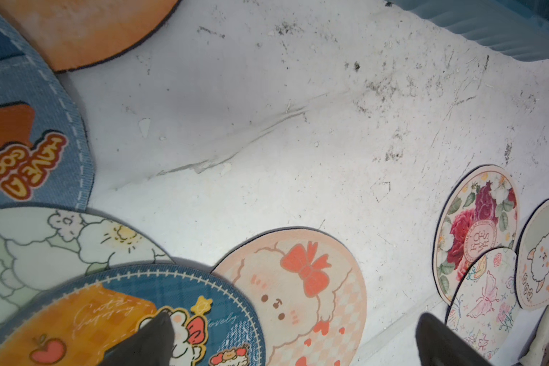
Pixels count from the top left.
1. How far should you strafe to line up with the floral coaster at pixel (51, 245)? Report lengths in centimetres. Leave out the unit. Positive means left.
14.4
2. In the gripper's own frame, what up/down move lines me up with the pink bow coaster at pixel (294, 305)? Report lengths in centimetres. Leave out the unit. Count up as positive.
-9.7
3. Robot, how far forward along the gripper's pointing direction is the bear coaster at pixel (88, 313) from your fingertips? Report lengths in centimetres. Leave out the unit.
4.1
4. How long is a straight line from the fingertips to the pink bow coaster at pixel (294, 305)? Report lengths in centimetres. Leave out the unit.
13.1
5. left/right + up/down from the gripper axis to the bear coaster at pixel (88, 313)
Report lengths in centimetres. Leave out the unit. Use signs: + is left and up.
13.3, -4.5
